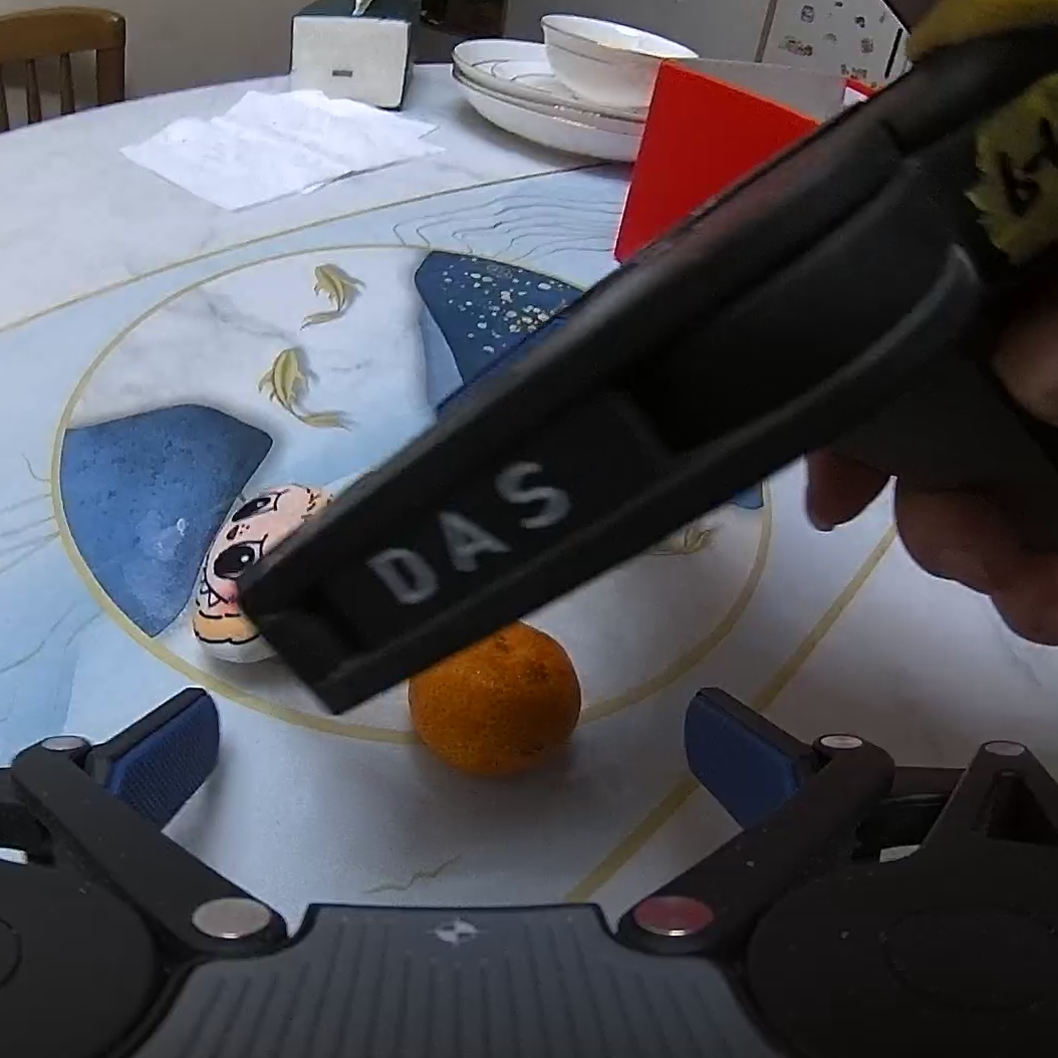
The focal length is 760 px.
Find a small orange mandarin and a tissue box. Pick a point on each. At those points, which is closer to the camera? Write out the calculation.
Small orange mandarin: at (498, 706), depth: about 14.9 cm
Tissue box: at (358, 57), depth: about 47.4 cm
Comparison: 14.9 < 47.4
Answer: small orange mandarin
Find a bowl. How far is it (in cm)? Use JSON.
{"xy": [609, 62], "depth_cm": 41.8}
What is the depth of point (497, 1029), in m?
0.05
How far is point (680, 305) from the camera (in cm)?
6.1
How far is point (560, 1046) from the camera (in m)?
0.04
